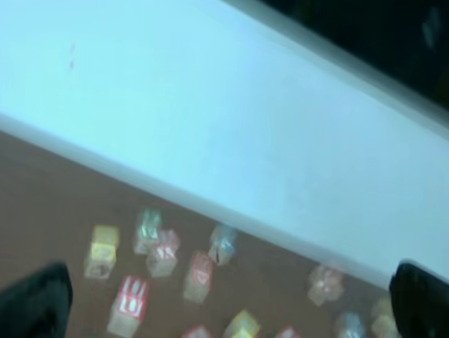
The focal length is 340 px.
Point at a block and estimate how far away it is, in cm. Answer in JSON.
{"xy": [128, 307], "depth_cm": 36.6}
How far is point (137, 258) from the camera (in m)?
0.484
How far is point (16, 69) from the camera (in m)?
0.565
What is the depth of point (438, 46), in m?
0.610
